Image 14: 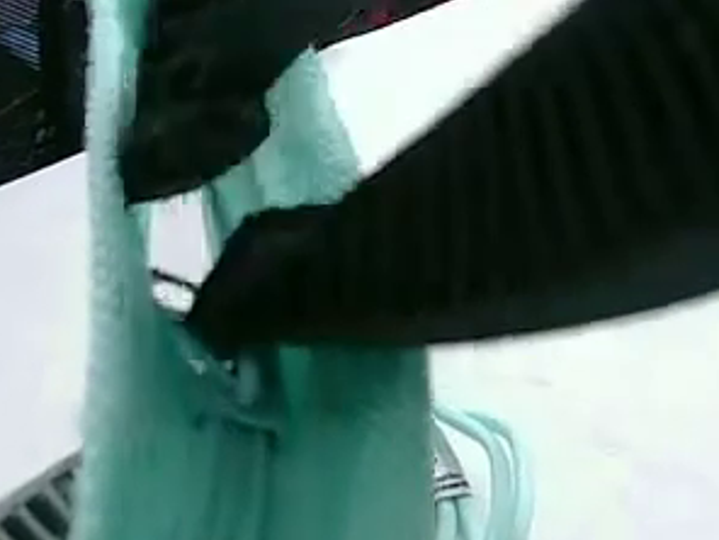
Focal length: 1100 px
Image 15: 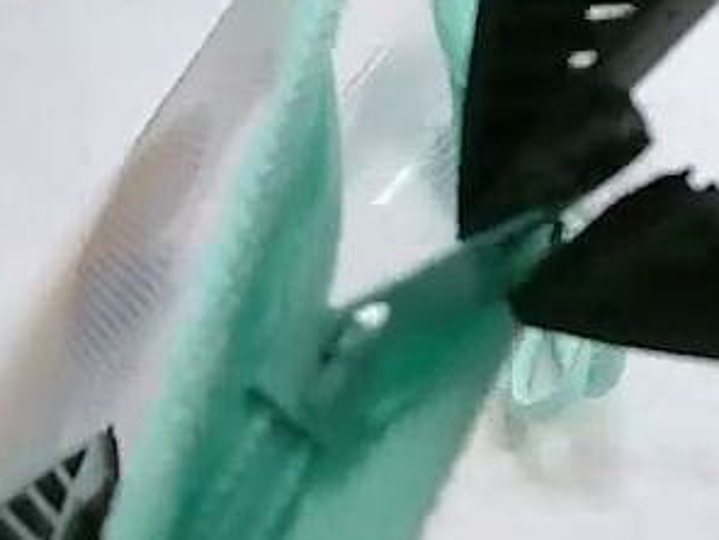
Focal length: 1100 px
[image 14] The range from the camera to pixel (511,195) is 9 centimetres.
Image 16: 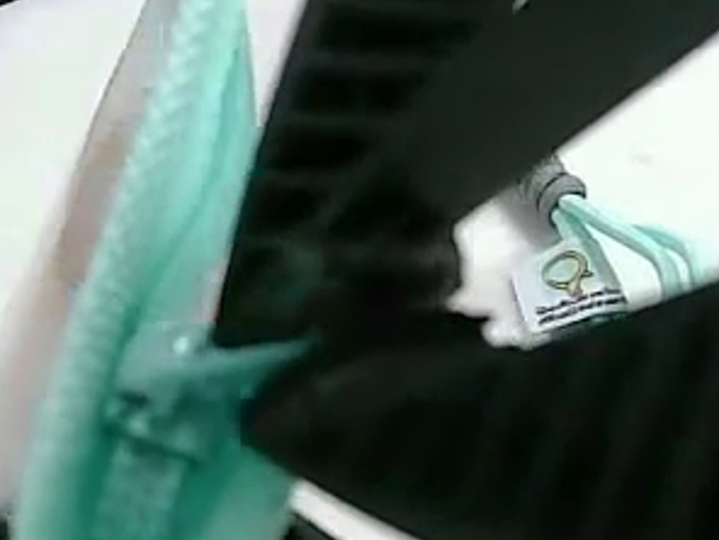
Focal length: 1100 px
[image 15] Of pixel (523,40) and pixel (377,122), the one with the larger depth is pixel (377,122).
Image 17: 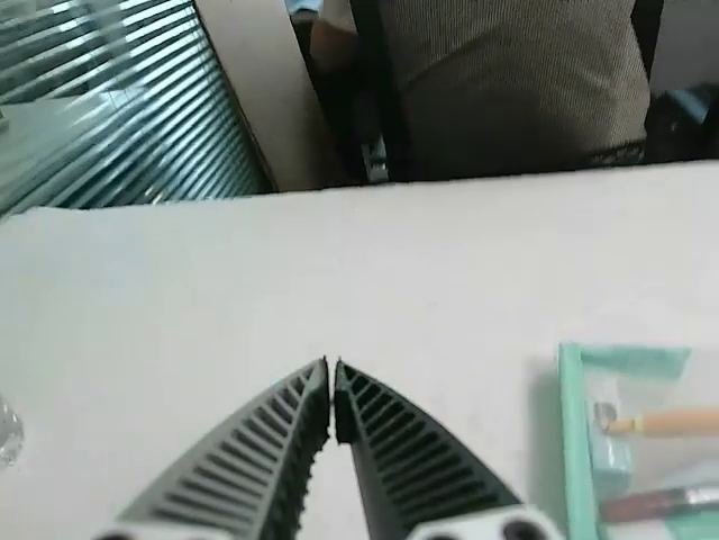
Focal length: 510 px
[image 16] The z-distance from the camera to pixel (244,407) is 10 centimetres.
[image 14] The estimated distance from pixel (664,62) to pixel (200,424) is 5 centimetres.
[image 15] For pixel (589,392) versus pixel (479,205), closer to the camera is pixel (479,205).
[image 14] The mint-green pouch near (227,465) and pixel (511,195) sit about 4 centimetres from each other.
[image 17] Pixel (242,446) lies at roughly 10 centimetres from the camera.
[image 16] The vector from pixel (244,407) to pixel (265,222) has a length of 2 centimetres.
